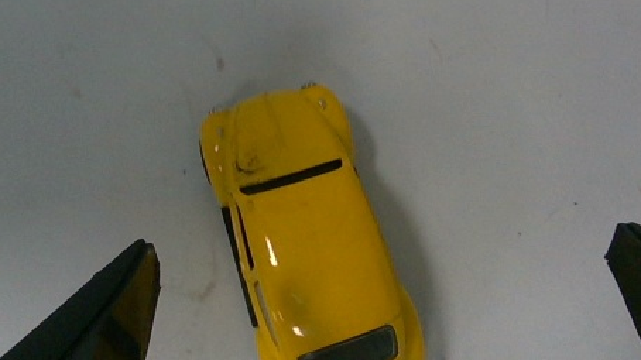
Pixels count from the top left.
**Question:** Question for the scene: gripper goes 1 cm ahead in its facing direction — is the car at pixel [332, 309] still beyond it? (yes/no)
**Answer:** yes

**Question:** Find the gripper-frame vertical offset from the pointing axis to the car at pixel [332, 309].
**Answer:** down: 5.2 cm

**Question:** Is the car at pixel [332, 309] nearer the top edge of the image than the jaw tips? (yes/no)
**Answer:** no

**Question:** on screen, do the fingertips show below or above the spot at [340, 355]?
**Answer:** above

